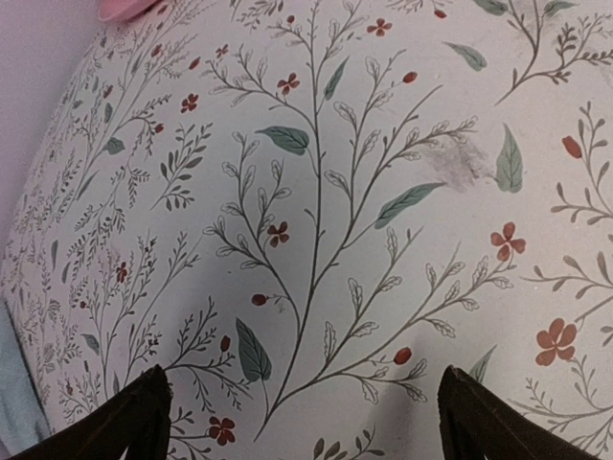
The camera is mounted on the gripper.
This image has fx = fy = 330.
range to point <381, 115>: 14.7 centimeters.
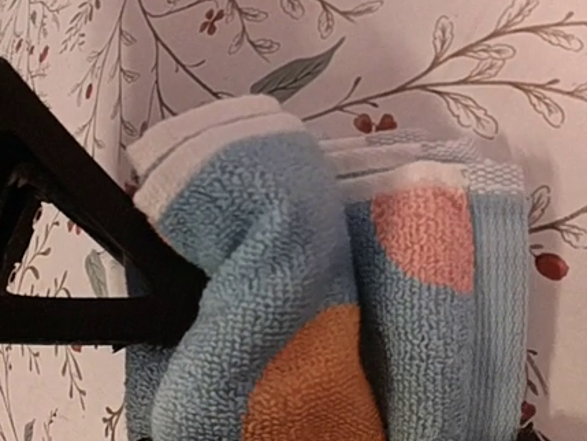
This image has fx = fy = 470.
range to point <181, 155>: 8.7 centimeters.
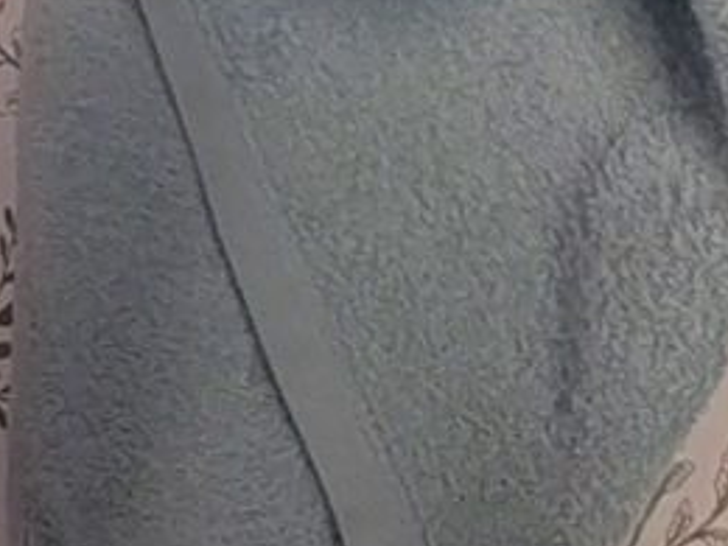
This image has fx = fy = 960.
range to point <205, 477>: 20.8 centimeters.
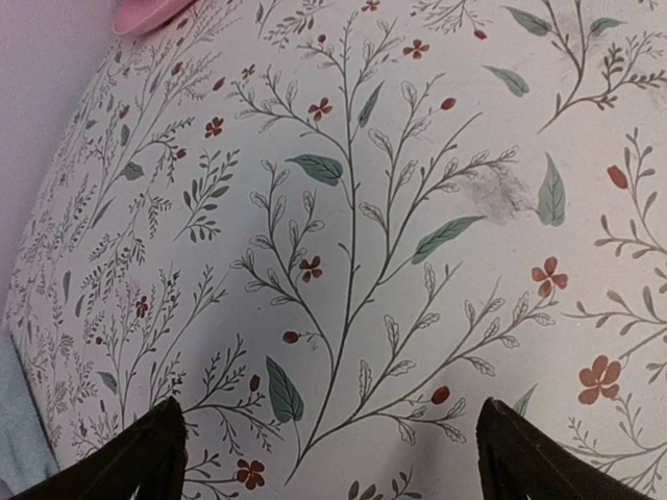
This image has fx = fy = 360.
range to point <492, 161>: 13.9 centimeters.
